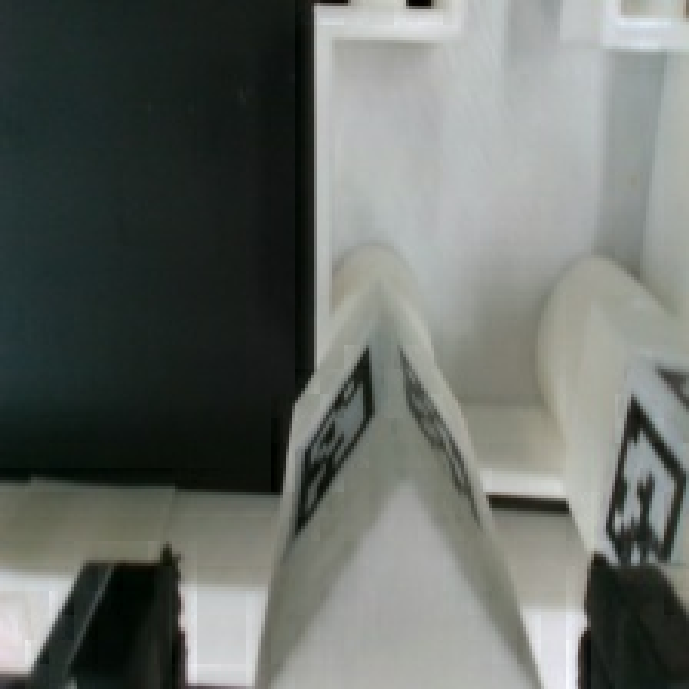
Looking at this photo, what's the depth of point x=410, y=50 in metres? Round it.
Around 0.14 metres.
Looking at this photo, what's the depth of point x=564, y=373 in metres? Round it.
Around 0.14 metres.
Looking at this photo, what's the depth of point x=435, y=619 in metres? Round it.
Around 0.06 metres.
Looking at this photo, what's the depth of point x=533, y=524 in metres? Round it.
Around 0.16 metres.
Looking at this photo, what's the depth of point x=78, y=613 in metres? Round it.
Around 0.07 metres.
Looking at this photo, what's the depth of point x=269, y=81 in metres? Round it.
Around 0.14 metres.
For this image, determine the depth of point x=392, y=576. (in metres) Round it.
Around 0.06 metres.
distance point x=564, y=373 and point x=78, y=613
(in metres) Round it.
Around 0.12 metres.
